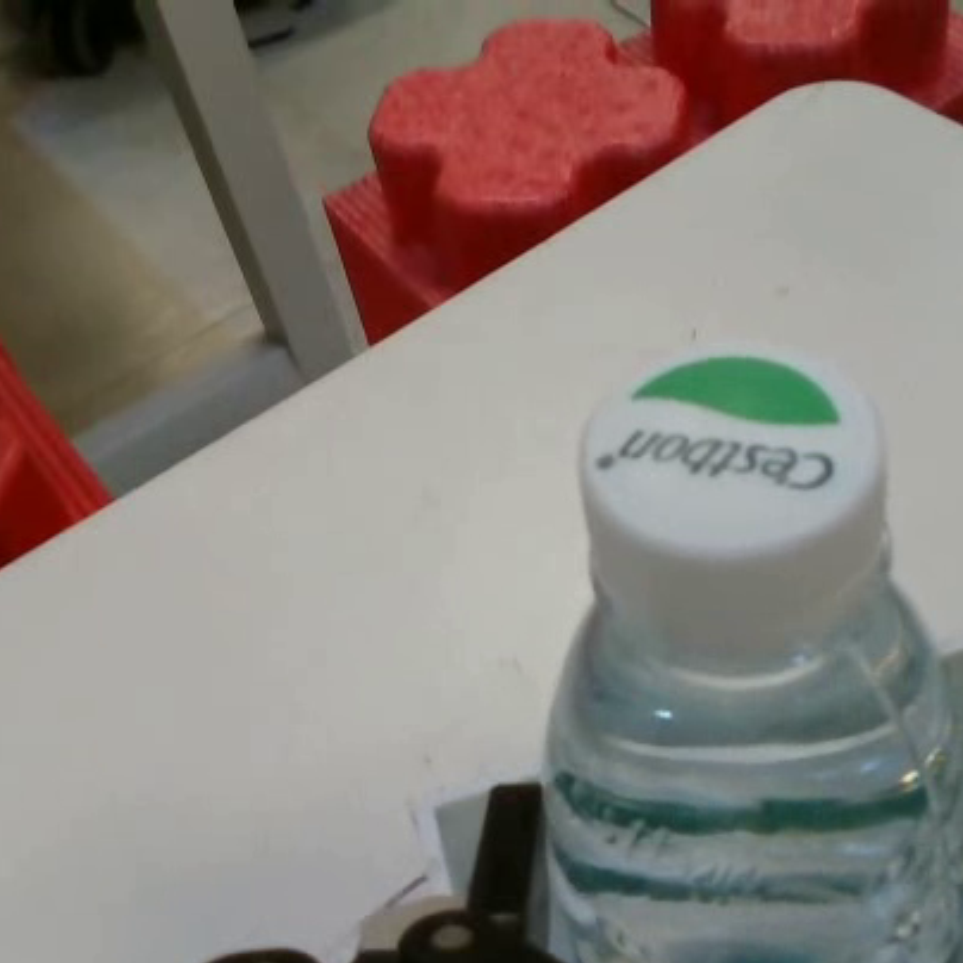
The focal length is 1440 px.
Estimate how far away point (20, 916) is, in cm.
34.7
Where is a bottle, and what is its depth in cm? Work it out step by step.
Position in the image: (761, 809)
Opposite edges: (556, 707), (949, 707)
Apparent span = 949 - 556 = 393 px
Physical span ≈ 5.1 cm
Depth = focal length * physical span / apparent span = 1440 * 5.1 / 393 = 18.7 cm
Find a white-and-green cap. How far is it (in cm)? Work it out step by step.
Position in the image: (732, 475)
Opposite edges: (732, 353), (732, 654)
Apparent span = 654 - 353 = 301 px
Physical span ≈ 3.3 cm
Depth = focal length * physical span / apparent span = 1440 * 3.3 / 301 = 15.8 cm
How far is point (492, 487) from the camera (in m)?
0.416
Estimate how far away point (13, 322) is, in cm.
142.0
